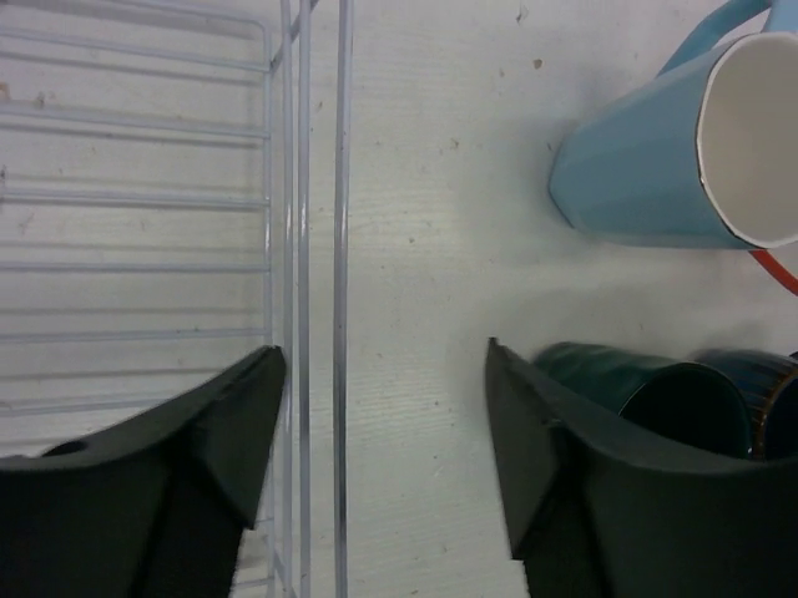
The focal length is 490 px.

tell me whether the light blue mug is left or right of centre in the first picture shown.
Right
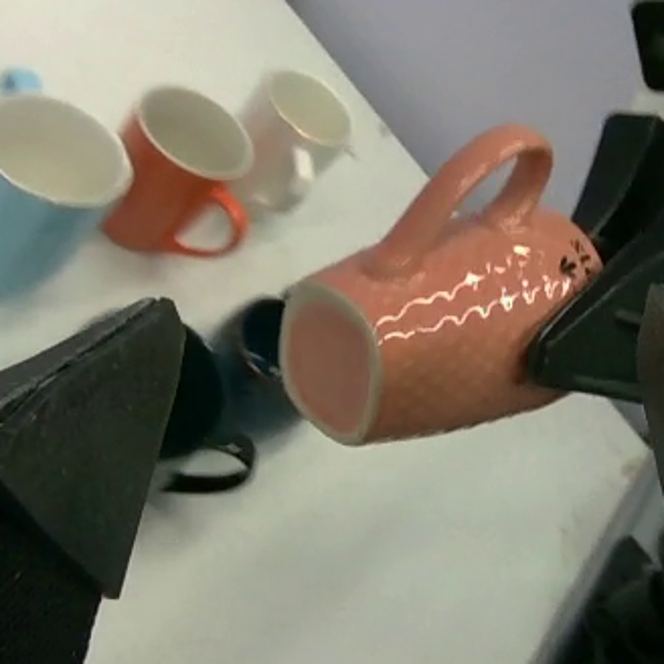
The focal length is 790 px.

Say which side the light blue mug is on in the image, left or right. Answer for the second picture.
Left
